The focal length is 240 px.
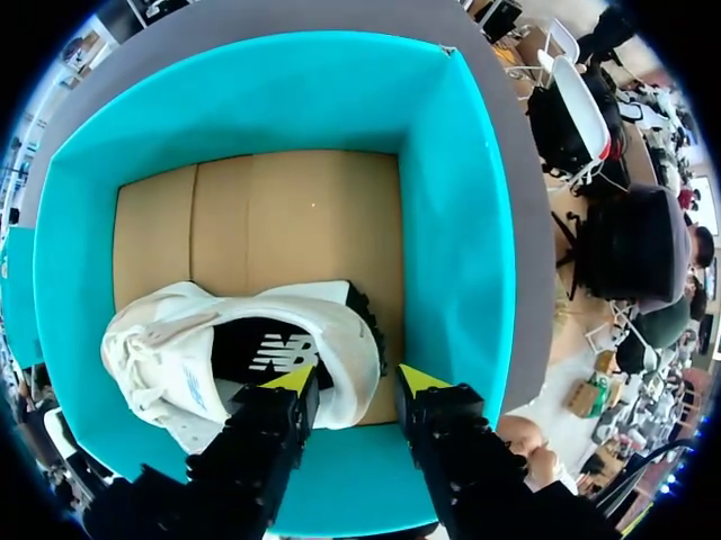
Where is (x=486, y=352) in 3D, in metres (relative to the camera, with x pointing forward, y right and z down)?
(0.096, 0.060, 0.036)

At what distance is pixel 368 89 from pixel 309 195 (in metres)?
0.11

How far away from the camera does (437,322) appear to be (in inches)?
5.90

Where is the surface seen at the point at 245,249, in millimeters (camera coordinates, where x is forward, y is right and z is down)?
(201, -104, -25)

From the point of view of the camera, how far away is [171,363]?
3.62 inches

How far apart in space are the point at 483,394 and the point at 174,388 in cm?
16.9

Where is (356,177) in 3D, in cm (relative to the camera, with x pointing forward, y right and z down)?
(21.2, -0.1, -9.3)

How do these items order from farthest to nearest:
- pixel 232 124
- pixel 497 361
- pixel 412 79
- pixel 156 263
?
pixel 156 263, pixel 232 124, pixel 412 79, pixel 497 361

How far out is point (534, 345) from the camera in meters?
0.25

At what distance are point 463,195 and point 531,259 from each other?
0.21 metres

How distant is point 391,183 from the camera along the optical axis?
8.51 inches

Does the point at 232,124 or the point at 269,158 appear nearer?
the point at 232,124

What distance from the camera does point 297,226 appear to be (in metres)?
0.21

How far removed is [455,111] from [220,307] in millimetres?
172

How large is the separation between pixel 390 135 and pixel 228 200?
16.3 centimetres

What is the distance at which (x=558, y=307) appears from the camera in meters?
0.96

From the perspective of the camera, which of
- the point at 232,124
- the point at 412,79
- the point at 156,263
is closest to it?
the point at 412,79

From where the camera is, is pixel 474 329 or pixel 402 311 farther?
pixel 402 311

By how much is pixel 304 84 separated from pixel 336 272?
15.6cm

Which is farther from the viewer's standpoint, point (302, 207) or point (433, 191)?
point (302, 207)

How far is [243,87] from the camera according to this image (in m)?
0.10

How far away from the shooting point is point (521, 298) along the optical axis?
24.4cm

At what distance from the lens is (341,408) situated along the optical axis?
0.11 m
